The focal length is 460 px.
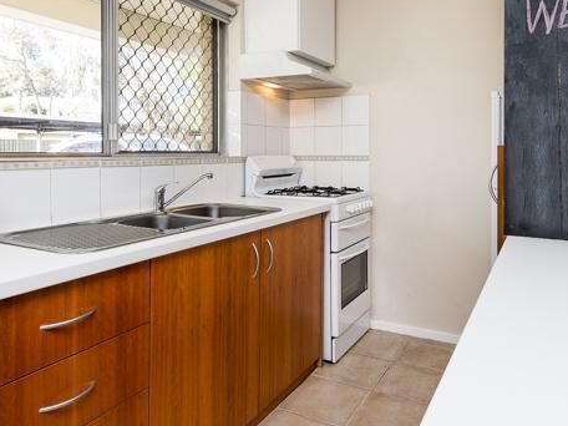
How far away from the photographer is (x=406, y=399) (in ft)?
7.45

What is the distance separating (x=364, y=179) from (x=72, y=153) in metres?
1.75

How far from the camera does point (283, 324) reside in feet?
7.16

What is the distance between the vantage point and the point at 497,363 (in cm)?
60

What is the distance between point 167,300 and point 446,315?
6.32 feet

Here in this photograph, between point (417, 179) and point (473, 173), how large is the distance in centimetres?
34

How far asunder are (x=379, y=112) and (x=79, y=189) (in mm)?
1839

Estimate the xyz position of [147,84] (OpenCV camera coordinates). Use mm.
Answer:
(-675, -660, 2307)

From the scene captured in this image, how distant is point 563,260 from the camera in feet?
3.65

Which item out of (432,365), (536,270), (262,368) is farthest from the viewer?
(432,365)

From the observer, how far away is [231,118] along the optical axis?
273 cm

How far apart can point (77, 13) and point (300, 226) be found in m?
1.39

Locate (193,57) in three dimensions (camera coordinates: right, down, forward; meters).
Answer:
(-0.50, -0.90, 2.58)

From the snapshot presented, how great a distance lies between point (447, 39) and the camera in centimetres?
262

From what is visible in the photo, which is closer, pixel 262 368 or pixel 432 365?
pixel 262 368

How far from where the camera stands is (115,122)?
210cm

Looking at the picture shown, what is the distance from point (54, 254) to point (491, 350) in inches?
45.4

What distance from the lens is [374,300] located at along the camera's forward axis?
3.08 metres

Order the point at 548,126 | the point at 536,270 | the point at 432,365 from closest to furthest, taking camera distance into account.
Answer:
the point at 536,270, the point at 548,126, the point at 432,365

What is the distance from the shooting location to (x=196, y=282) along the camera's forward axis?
1.64 meters

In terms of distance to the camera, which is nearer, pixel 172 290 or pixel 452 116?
pixel 172 290

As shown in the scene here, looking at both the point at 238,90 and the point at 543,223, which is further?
the point at 238,90

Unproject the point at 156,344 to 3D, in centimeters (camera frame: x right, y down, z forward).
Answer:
(-39, 40, 151)
